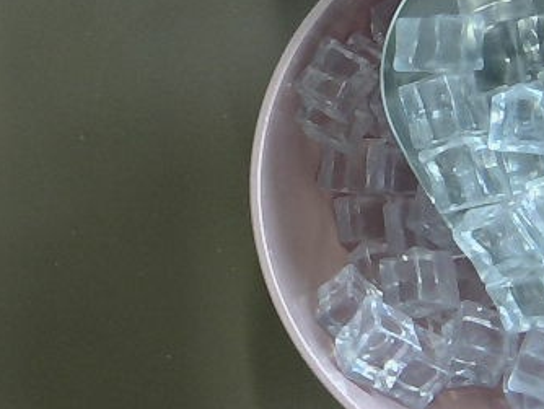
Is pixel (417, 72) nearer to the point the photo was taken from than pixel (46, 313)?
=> Yes
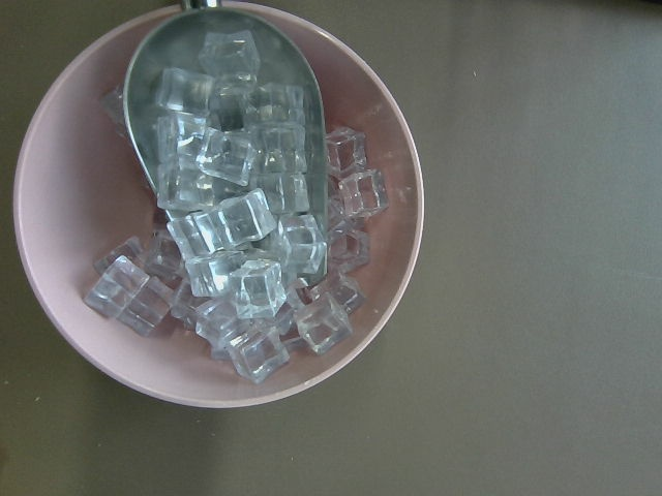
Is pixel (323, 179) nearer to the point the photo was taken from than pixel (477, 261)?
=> Yes
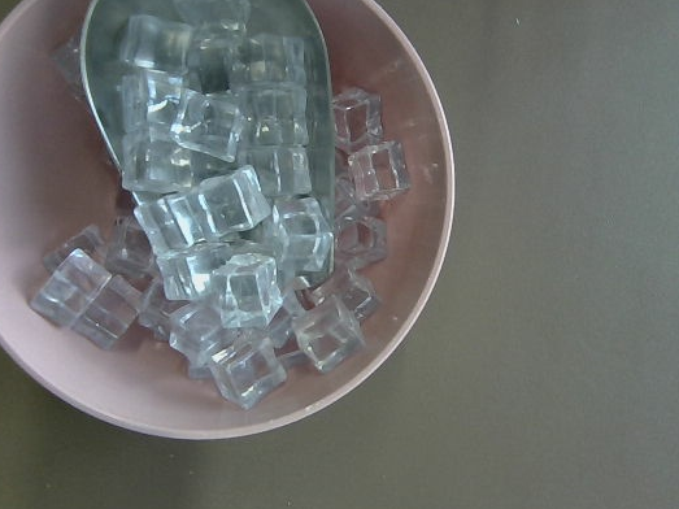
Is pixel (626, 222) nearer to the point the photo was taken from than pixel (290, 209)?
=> No
